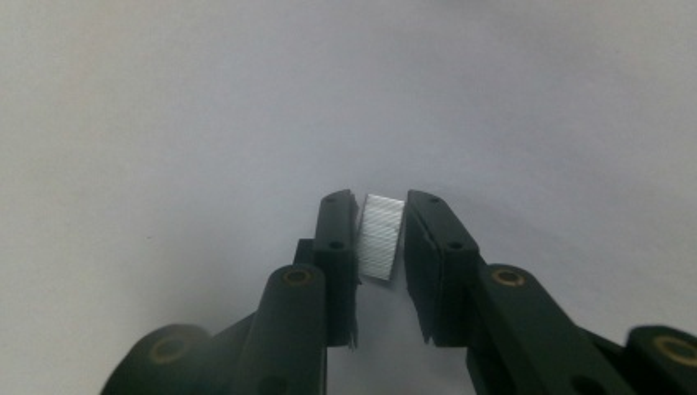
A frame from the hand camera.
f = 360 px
Operator: the point at column 180, row 81 further than 10 cm from cam
Robot: yes
Operator: the point at column 636, row 227 further than 4 cm from cam
Robot: yes
Operator: the point at column 396, row 219 further than 4.7 cm from cam
Robot: yes
Operator: the point at column 124, row 96 further than 20 cm from cam
Robot: no
Operator: the point at column 347, row 321 further than 3 cm from cam
Robot: yes
Operator: the point at column 456, row 361 further than 20 cm from cam
Robot: no
Operator: From the camera, how far is the point at column 359, row 234 (centimetres)?
Robot: 9.3 cm
